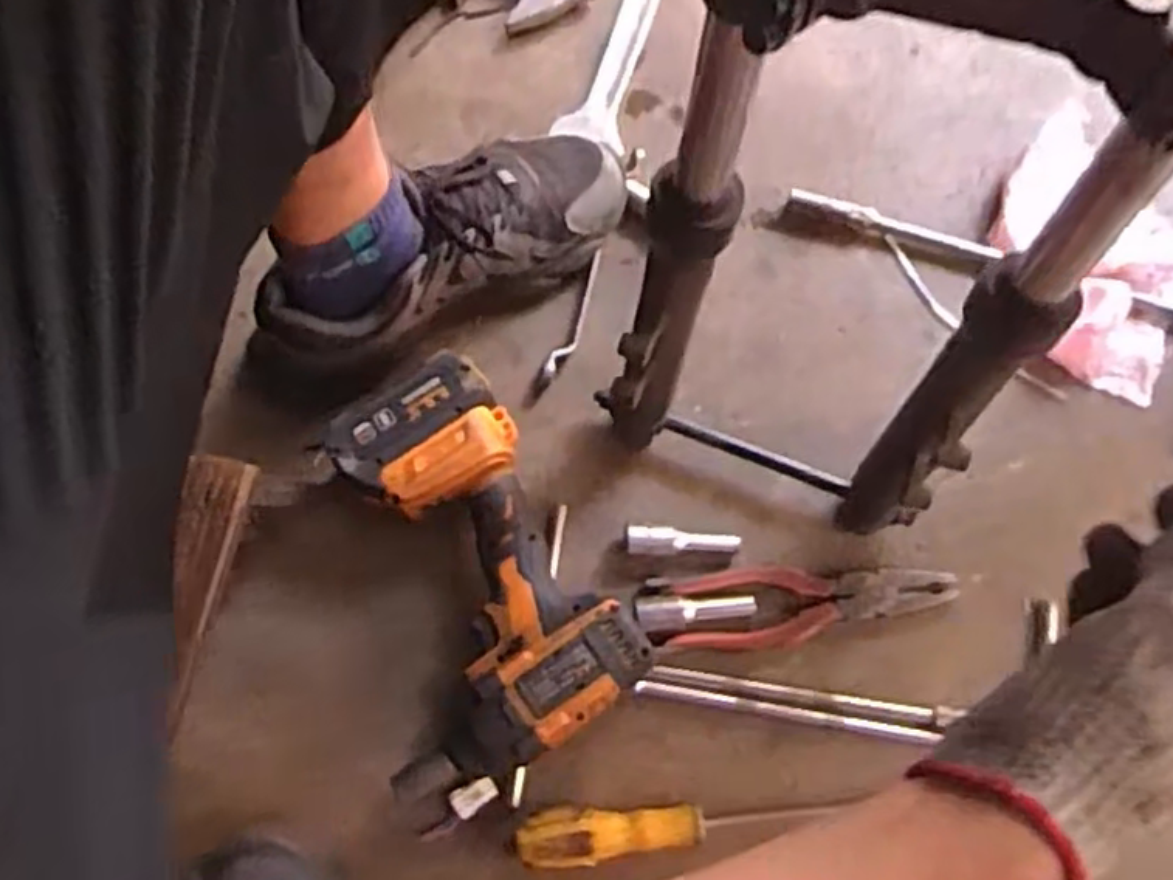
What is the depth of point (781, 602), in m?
0.646
